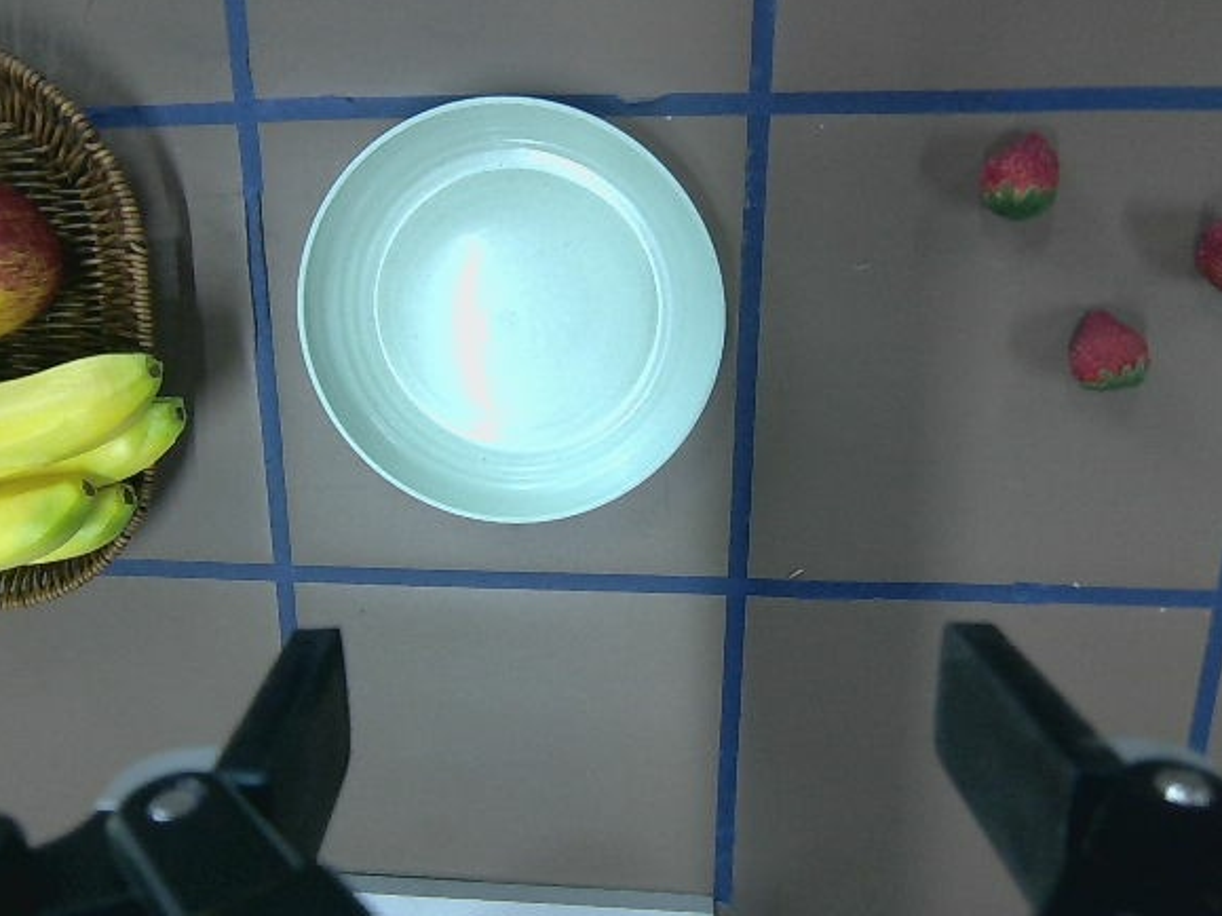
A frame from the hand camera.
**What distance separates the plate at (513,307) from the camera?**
47.2 centimeters

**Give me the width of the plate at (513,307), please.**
19.8 centimeters

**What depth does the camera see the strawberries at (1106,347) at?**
43.7 centimeters

